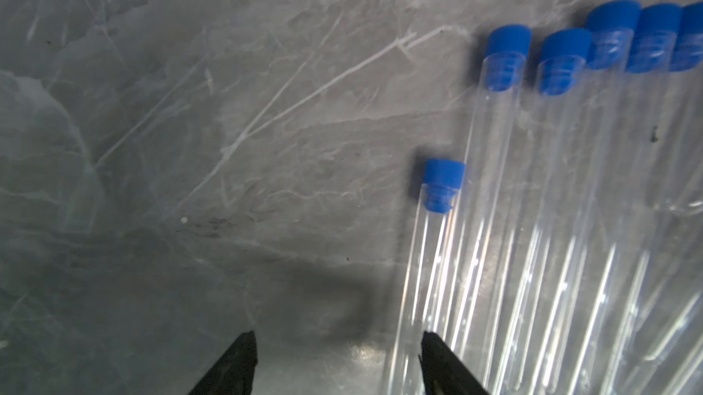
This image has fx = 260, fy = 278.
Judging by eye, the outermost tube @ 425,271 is 11.8 cm from the camera.
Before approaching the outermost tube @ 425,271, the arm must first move 3.7 cm right and 0.7 cm up.
